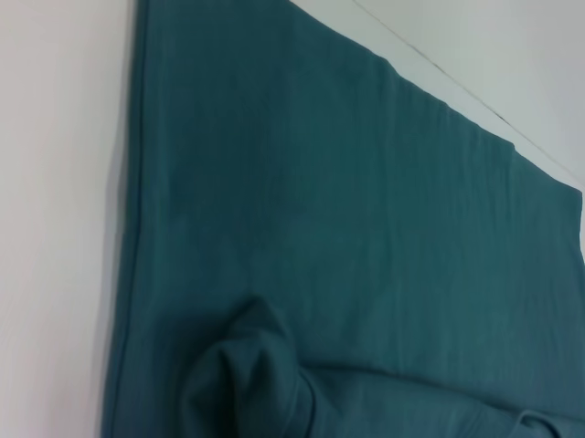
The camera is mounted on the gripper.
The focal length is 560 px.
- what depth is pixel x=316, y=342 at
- I'd estimate 278 millimetres.
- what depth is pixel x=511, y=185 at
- I'd estimate 509 millimetres.
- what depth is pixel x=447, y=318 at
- I'd estimate 379 millimetres.
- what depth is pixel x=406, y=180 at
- I'd estimate 385 millimetres.
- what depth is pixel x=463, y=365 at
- I'd estimate 381 millimetres.
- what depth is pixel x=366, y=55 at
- I'd estimate 387 millimetres.
